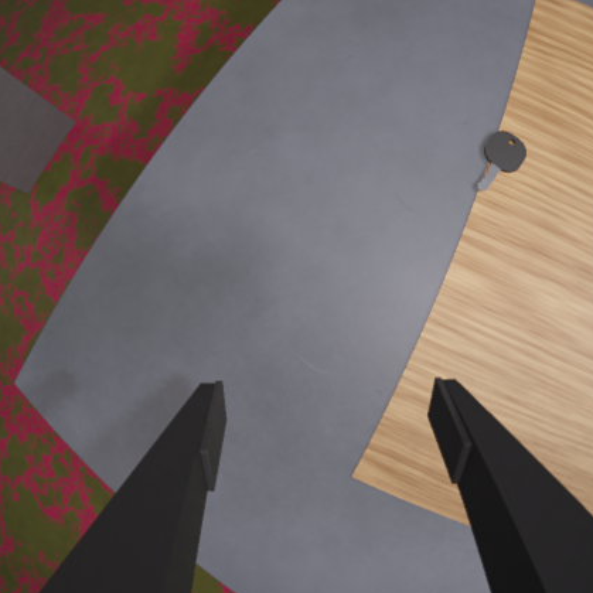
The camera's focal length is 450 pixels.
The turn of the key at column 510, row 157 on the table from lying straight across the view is 51°.
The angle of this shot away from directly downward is 12°.
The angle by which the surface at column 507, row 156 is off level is 0°.
